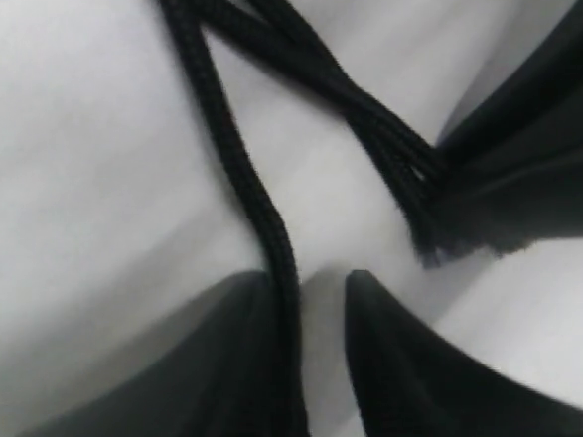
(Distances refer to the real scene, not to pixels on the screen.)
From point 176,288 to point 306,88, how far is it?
0.178 ft

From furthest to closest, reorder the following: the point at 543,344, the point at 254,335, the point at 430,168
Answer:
the point at 543,344
the point at 430,168
the point at 254,335

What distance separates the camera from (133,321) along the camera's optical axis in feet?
0.357

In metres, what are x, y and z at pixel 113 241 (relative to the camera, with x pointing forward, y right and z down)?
(0.104, -0.037, 0.005)

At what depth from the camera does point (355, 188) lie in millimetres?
121

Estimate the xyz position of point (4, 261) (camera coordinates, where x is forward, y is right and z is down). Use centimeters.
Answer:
(9.8, -5.6, 0.8)

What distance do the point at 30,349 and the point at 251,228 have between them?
5.2 centimetres

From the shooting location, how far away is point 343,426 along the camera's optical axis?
0.438 ft

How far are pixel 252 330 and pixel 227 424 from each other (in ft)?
0.083

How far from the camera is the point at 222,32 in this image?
0.104 meters

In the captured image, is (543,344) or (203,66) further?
(543,344)

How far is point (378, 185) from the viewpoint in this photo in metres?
0.123

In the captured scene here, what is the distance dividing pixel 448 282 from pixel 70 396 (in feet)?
0.319

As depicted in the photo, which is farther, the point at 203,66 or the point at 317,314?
the point at 317,314

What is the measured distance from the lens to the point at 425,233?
5.12 inches

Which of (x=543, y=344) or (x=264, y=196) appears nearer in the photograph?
(x=264, y=196)

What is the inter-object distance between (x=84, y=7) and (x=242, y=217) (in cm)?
5.3

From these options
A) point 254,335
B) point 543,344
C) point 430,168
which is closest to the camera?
point 254,335

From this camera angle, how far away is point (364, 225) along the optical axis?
12.4 centimetres

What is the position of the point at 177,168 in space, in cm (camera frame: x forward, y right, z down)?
(10.6, -2.5, -1.1)

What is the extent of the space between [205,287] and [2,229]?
0.042 m

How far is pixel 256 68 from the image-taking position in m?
0.108

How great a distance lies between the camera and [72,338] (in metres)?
0.105
